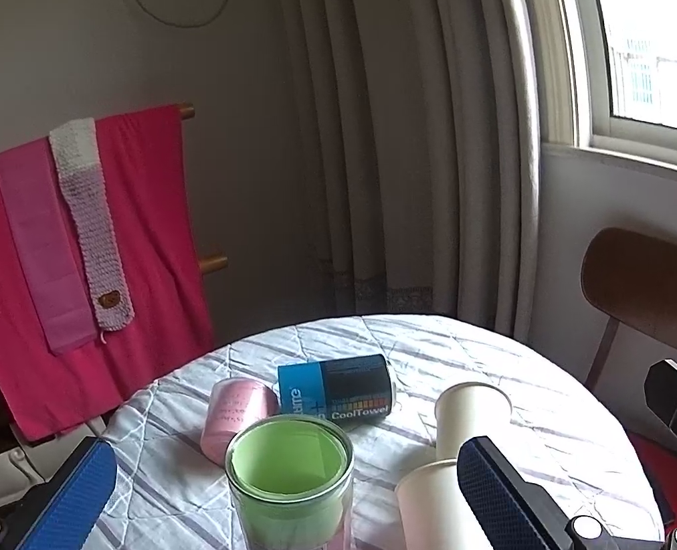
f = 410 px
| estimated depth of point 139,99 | 114.2 centimetres |
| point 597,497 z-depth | 25.5 centimetres |
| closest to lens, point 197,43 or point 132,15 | point 132,15 |
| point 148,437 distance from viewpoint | 36.6 centimetres |
